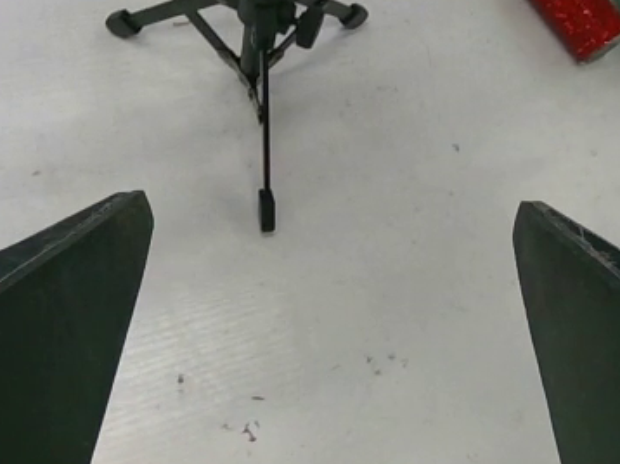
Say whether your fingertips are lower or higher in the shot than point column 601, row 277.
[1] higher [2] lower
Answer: 1
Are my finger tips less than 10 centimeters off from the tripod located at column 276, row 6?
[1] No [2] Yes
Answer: 1
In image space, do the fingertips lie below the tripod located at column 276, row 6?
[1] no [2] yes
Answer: 2
